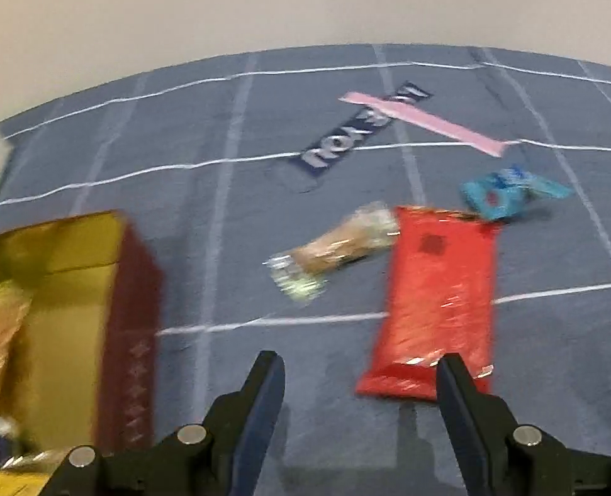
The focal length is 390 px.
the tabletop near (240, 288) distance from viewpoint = 0.208m.
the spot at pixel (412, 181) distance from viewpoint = 0.240m.
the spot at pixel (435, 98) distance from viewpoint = 0.293m.
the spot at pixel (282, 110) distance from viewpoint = 0.299m.
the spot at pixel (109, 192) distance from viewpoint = 0.269m.
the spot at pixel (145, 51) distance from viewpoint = 0.363m.
